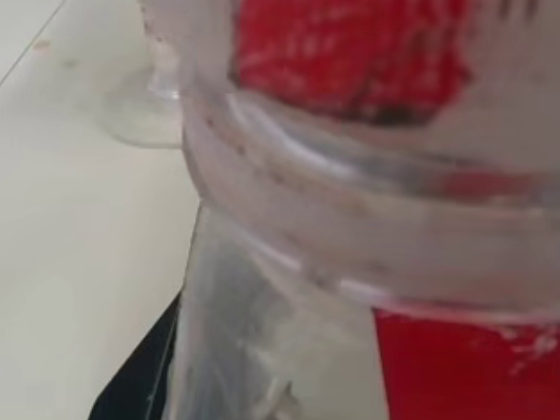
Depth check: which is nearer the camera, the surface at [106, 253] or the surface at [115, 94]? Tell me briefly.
Should be the surface at [106, 253].
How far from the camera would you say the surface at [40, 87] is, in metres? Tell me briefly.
Depth: 0.349 meters.
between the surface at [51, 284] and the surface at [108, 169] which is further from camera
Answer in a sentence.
The surface at [108, 169], it's more distant.
